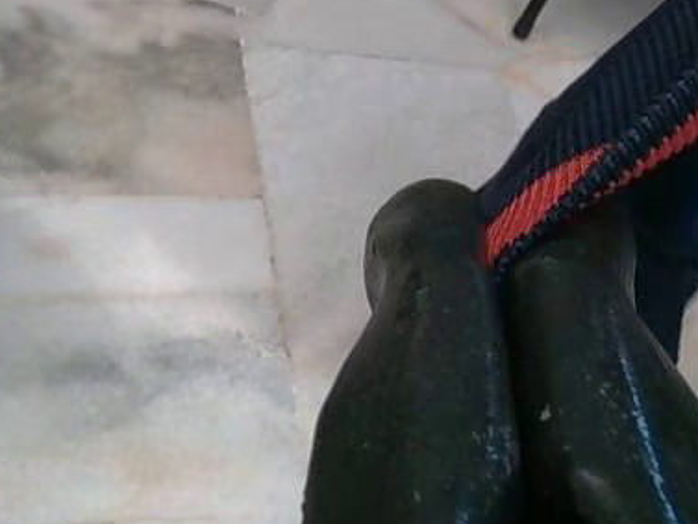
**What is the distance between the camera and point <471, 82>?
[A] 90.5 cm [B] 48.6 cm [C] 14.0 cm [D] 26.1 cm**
A

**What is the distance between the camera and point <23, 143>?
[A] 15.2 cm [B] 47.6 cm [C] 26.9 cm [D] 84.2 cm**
D

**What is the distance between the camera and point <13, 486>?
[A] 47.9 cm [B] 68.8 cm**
B

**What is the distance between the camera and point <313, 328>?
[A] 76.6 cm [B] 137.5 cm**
A

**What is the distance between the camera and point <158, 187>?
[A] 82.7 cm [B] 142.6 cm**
A

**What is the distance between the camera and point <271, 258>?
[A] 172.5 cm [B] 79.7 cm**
B

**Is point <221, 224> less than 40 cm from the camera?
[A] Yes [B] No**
B

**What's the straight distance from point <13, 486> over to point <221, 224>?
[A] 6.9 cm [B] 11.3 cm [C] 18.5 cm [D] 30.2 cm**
D

